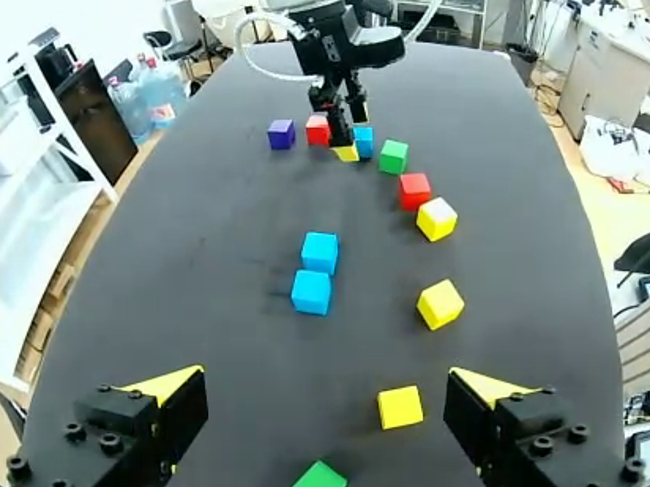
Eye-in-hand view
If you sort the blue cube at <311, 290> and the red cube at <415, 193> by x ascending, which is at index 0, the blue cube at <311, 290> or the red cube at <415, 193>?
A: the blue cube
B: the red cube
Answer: A
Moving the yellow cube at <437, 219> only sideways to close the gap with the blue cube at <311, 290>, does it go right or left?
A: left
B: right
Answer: A
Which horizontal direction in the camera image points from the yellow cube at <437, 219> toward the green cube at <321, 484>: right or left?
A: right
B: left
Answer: B
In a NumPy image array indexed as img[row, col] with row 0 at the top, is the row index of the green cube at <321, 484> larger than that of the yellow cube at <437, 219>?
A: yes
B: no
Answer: A
